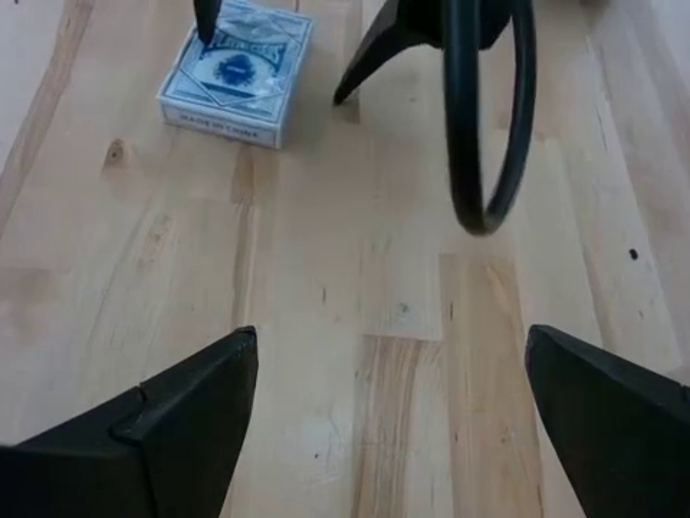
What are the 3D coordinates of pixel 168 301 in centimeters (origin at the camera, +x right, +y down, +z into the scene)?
(-8.0, 1.9, 21.3)

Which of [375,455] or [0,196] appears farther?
[0,196]

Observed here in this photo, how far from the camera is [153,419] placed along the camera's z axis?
0.06 m

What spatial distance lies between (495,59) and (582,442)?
30.2 centimetres

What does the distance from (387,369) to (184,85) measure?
7.02 inches

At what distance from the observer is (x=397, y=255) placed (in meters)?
0.24

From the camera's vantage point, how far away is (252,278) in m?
0.22

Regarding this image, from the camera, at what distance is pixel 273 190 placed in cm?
24.7

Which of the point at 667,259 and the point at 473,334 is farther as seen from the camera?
the point at 667,259

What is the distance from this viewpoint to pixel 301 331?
21.6 centimetres

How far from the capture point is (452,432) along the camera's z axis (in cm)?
20.7

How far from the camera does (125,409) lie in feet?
0.22

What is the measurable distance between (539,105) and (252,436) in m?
0.27

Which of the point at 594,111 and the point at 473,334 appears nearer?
the point at 473,334

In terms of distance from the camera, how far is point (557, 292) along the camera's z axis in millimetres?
248

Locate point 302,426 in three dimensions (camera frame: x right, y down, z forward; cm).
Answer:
(-1.8, 7.2, 19.8)

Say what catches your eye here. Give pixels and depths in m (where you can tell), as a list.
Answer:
- black cable (463, 131)
- bare table (393, 346): 0.220 m

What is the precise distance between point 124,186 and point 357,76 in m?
0.14
